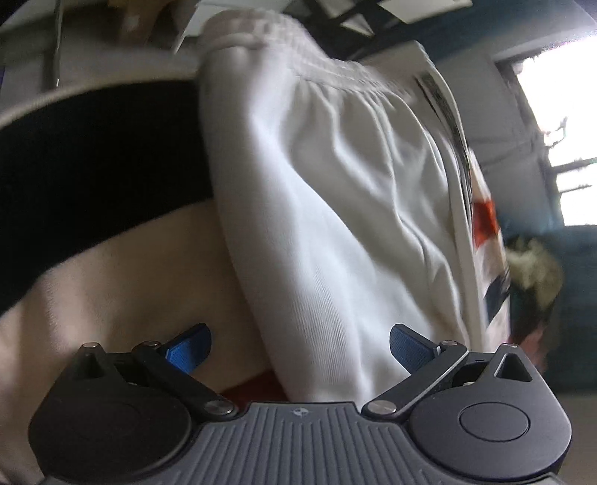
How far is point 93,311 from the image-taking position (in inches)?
3.91

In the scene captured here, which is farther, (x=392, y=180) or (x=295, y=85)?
(x=392, y=180)

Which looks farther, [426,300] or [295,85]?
[426,300]

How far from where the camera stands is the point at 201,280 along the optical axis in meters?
0.14

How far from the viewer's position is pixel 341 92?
7.87 inches

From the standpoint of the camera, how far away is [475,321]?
0.34m

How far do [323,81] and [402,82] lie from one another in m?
0.18

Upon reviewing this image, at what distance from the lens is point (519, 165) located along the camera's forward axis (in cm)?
120.4

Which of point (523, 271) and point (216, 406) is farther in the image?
point (523, 271)

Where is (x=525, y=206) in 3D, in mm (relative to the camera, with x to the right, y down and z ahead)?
(1328, -328, 1250)

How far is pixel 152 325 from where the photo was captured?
0.398ft

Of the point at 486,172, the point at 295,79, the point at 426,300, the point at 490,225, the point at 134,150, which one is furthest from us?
the point at 486,172

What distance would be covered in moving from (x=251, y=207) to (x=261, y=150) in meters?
0.03

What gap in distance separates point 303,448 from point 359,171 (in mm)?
193

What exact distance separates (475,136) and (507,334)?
126.7 centimetres

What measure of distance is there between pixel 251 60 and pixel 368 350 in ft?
0.70

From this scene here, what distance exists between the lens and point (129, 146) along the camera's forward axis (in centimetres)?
11.5

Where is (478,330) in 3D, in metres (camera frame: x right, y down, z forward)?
(0.254, 0.101, 0.339)

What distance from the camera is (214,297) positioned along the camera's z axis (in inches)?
5.68

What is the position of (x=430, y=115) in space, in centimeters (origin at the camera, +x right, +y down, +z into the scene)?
(16.8, -19.5, 30.7)

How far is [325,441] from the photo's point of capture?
50 mm

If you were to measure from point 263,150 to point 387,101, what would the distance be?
0.19m

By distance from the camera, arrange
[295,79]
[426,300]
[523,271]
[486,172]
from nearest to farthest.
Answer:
1. [295,79]
2. [426,300]
3. [523,271]
4. [486,172]
